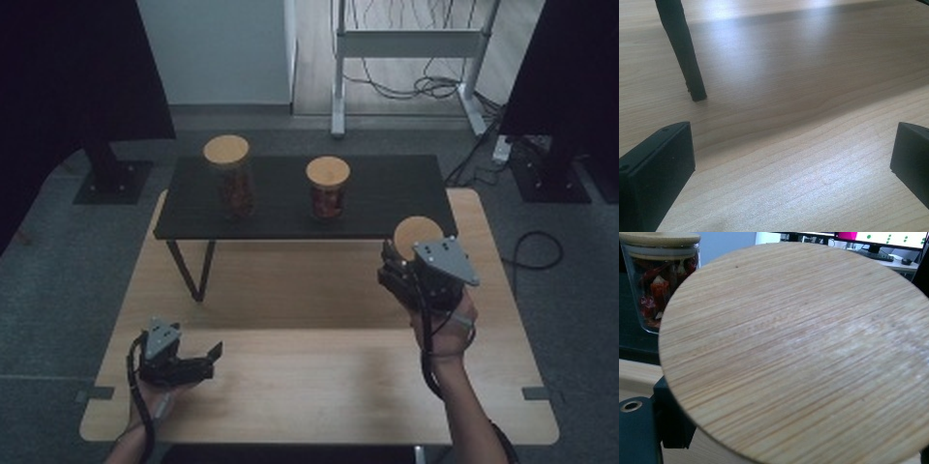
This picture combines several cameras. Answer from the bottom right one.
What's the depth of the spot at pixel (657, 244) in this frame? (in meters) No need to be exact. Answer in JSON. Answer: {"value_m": 0.15}
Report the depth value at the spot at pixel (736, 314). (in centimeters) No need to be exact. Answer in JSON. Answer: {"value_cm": 7}
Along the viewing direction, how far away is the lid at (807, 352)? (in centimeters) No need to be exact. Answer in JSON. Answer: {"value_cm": 6}
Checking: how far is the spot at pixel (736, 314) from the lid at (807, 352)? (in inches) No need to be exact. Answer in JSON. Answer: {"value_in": 1}
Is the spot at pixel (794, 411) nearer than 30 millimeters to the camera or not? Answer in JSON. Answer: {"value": false}
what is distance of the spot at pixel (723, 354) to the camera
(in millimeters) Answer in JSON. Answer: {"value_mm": 60}
